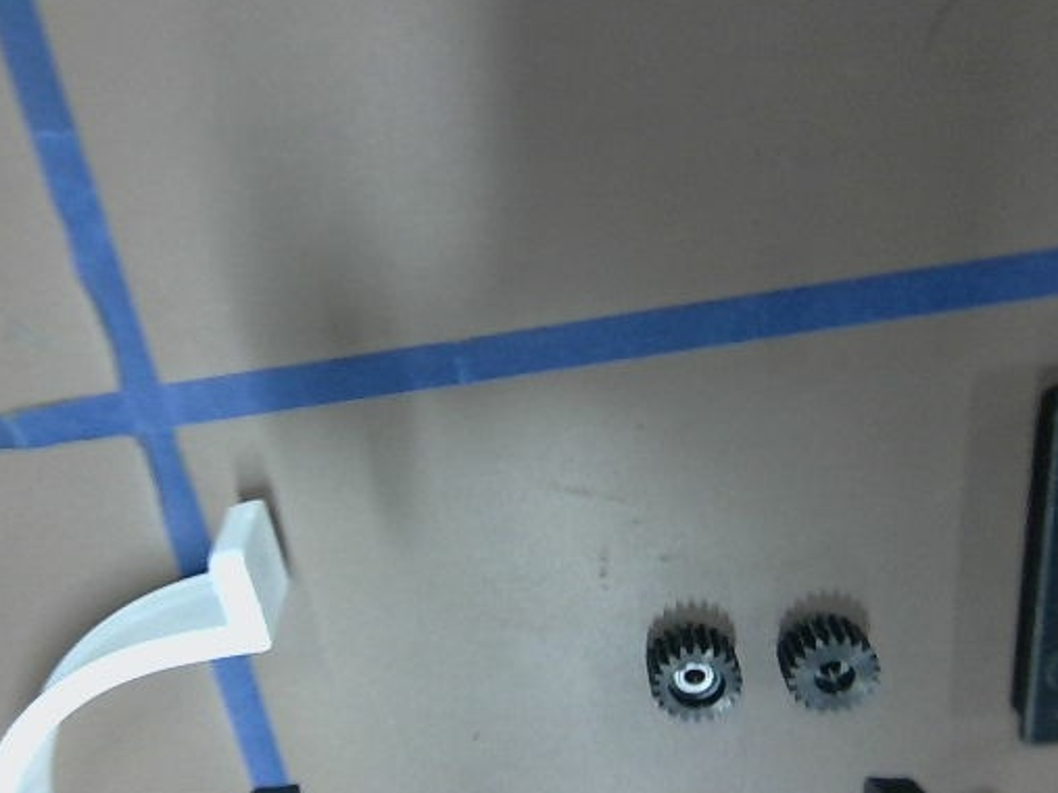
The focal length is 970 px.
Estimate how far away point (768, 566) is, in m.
0.225
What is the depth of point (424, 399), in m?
0.211
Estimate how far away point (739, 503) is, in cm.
21.9
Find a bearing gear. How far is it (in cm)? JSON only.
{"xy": [827, 660], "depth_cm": 22.3}
